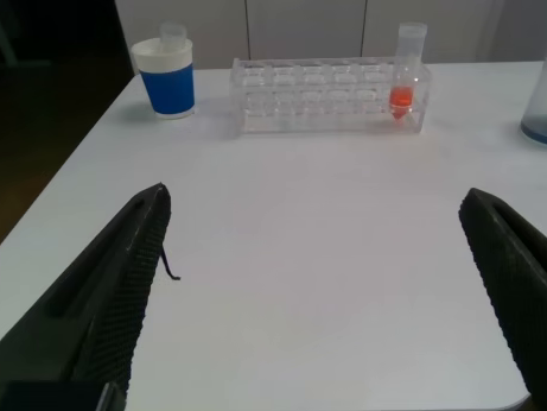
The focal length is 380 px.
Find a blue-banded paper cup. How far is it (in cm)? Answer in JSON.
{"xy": [163, 57], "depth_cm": 47.6}
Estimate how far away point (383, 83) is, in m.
0.465
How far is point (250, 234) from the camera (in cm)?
35.7
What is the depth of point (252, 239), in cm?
35.1
